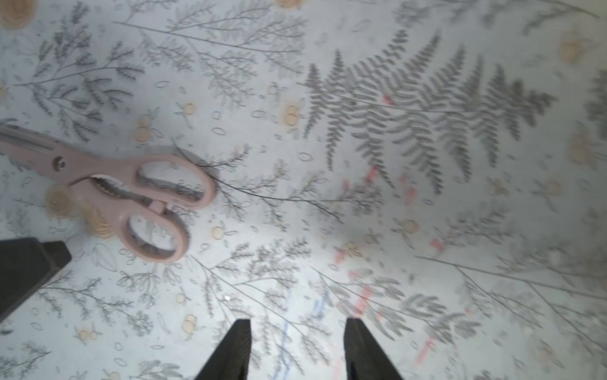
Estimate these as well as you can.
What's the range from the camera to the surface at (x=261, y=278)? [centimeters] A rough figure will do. The camera is 17 centimeters from the surface at (x=261, y=278).
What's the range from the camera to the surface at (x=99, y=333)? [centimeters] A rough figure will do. The camera is 18 centimeters from the surface at (x=99, y=333).
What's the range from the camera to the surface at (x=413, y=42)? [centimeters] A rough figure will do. The camera is 16 centimeters from the surface at (x=413, y=42).
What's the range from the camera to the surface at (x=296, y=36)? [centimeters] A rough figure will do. The camera is 17 centimeters from the surface at (x=296, y=36).
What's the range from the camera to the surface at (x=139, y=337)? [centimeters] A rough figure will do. The camera is 18 centimeters from the surface at (x=139, y=337).
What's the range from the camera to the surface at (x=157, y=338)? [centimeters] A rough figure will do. The camera is 17 centimeters from the surface at (x=157, y=338).
